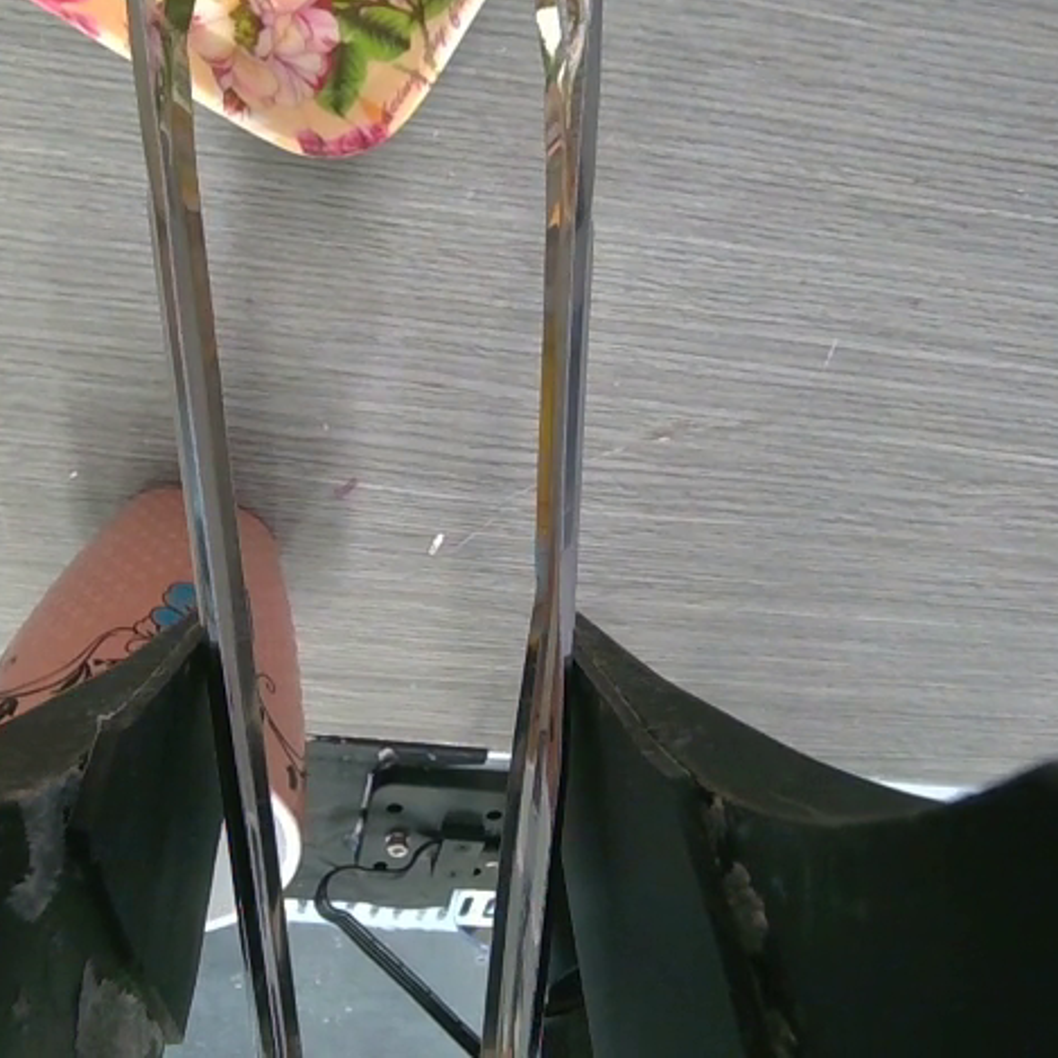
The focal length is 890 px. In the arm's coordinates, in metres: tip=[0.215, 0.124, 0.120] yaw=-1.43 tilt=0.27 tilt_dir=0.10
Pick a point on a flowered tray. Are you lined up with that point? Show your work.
Flowered tray: at (321, 64)
Going straight down, the gripper lands at: (394, 354)
Error right in the image ≈ -0.016 m
Error up in the image ≈ 0.072 m
Image right, in the arm's axes = (cos(yaw), sin(yaw)) = (cos(-1.43), sin(-1.43)) = (0.140, -0.990)
Image up, in the arm's axes = (-sin(yaw), cos(yaw)) = (0.990, 0.140)
Move = error right · image right + error up · image up = -0.016 · (0.140, -0.990) + 0.072 · (0.990, 0.140) = (0.069, 0.026) m
New position = tip + move = (0.215, 0.124) + (0.069, 0.026) = (0.284, 0.150) m
Length of the move = √(0.069² + 0.026²) = 0.074 m
Lined up (within 0.02 m)? 0.074 ≥ 0.02, so no
